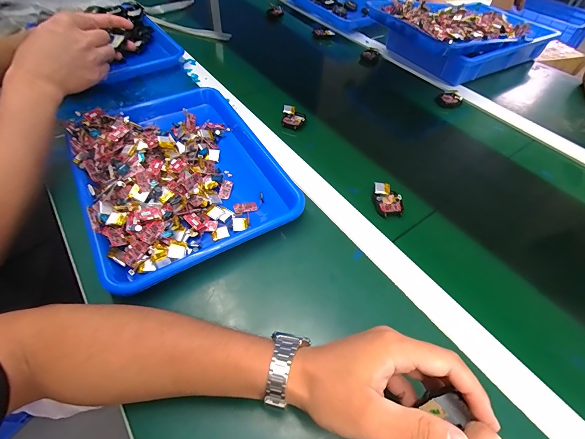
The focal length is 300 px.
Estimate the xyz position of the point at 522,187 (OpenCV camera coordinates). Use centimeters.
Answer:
(51.3, -7.2, 65.9)

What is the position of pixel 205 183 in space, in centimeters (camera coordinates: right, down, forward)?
(-11.7, -4.8, 39.7)

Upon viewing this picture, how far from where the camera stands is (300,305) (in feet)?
1.114

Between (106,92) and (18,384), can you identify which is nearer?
(18,384)

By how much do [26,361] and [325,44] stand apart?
0.831 m

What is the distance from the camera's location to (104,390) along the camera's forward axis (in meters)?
0.244

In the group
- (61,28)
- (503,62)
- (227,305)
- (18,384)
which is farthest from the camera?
(503,62)

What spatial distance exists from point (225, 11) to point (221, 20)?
0.170 ft

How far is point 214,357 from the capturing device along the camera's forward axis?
0.233 meters

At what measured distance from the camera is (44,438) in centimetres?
83.5

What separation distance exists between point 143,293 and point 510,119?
0.680 metres

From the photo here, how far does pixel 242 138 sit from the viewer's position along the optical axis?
1.612 ft

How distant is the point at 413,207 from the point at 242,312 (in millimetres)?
273

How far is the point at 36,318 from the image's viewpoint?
24.3 cm

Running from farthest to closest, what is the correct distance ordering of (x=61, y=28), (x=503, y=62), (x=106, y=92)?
1. (x=503, y=62)
2. (x=106, y=92)
3. (x=61, y=28)

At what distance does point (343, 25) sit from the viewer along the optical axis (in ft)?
2.433

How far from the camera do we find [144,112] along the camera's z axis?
1.673ft

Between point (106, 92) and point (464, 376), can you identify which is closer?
point (464, 376)

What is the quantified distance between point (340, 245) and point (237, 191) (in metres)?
0.164

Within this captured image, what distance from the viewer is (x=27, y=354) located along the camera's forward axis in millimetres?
226

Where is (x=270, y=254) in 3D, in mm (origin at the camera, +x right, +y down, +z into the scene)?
(-27, 43, 364)

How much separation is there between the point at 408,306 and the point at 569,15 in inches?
107.17

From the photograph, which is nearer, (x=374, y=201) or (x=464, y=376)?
(x=464, y=376)
